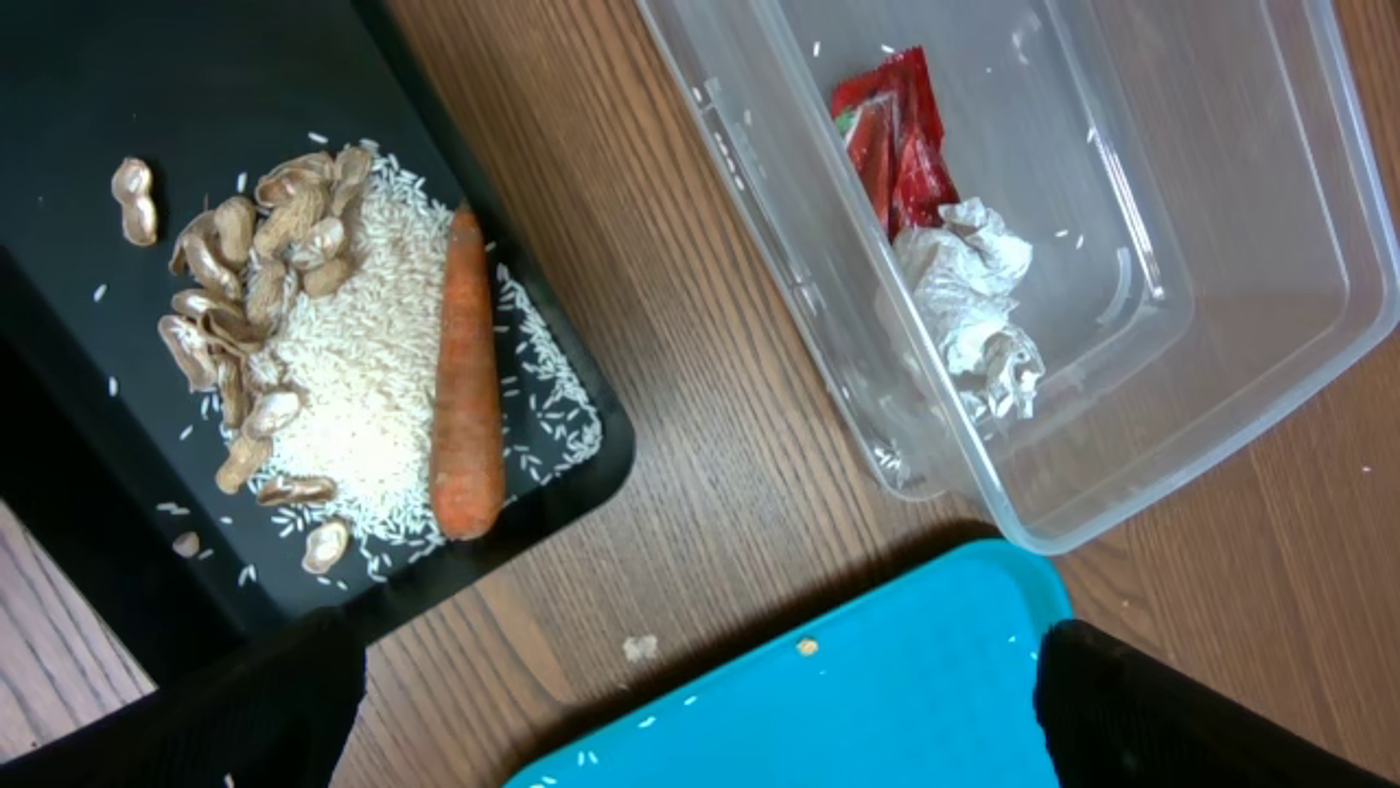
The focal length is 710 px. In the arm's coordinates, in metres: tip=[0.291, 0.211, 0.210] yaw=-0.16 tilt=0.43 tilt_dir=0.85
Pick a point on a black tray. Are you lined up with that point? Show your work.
Black tray: at (182, 84)
Where the gripper would land: (582, 429)
Gap right in the picture ≈ -0.142 m
Gap up in the picture ≈ 0.130 m
Picture right, in the arm's axes = (cos(yaw), sin(yaw)) = (cos(-0.16), sin(-0.16)) = (0.987, -0.159)
Picture up, in the arm's axes = (-sin(yaw), cos(yaw)) = (0.159, 0.987)
Move = gap right * picture right + gap up * picture up = -0.142 * (0.987, -0.159) + 0.130 * (0.159, 0.987) = (-0.119, 0.151) m
Goal = tip + move = (0.291, 0.211) + (-0.119, 0.151) = (0.172, 0.362) m
Length of the move = sqrt((-0.119)^2 + 0.151^2) = 0.192 m
Lined up (within 0.02 m)? 0.192 >= 0.02, so no
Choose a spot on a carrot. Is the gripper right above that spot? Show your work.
Carrot: at (464, 467)
Where the gripper would land: (582, 429)
Gap right in the picture ≈ -0.045 m
Gap up in the picture ≈ -0.008 m
Picture right, in the arm's axes = (cos(yaw), sin(yaw)) = (cos(-0.16), sin(-0.16)) = (0.987, -0.159)
Picture up, in the arm's axes = (-sin(yaw), cos(yaw)) = (0.159, 0.987)
Move = gap right * picture right + gap up * picture up = -0.045 * (0.987, -0.159) + (-0.008) * (0.159, 0.987) = (-0.046, -0.001) m
Goal = tip + move = (0.291, 0.211) + (-0.046, -0.001) = (0.245, 0.210) m
Length of the move = sqrt((-0.046)^2 + (-0.001)^2) = 0.046 m
Lined up (within 0.02 m)? 0.046 >= 0.02, so no
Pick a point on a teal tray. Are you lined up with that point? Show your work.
Teal tray: at (897, 710)
Where the gripper would land: (582, 429)
Gap right in the picture ≈ 0.154 m
Gap up in the picture ≈ -0.146 m
Picture right, in the arm's axes = (cos(yaw), sin(yaw)) = (cos(-0.16), sin(-0.16)) = (0.987, -0.159)
Picture up, in the arm's axes = (-sin(yaw), cos(yaw)) = (0.159, 0.987)
Move = gap right * picture right + gap up * picture up = 0.154 * (0.987, -0.159) + (-0.146) * (0.159, 0.987) = (0.129, -0.169) m
Goal = tip + move = (0.291, 0.211) + (0.129, -0.169) = (0.420, 0.042) m
Length of the move = sqrt(0.129^2 + (-0.169)^2) = 0.213 m
Lined up (within 0.02 m)? 0.213 >= 0.02, so no
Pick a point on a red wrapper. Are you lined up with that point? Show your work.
Red wrapper: at (882, 101)
Where the gripper would land: (582, 429)
Gap right in the picture ≈ 0.121 m
Gap up in the picture ≈ 0.136 m
Picture right, in the arm's axes = (cos(yaw), sin(yaw)) = (cos(-0.16), sin(-0.16)) = (0.987, -0.159)
Picture up, in the arm's axes = (-sin(yaw), cos(yaw)) = (0.159, 0.987)
Move = gap right * picture right + gap up * picture up = 0.121 * (0.987, -0.159) + 0.136 * (0.159, 0.987) = (0.141, 0.115) m
Goal = tip + move = (0.291, 0.211) + (0.141, 0.115) = (0.432, 0.326) m
Length of the move = sqrt(0.141^2 + 0.115^2) = 0.182 m
Lined up (within 0.02 m)? 0.182 >= 0.02, so no
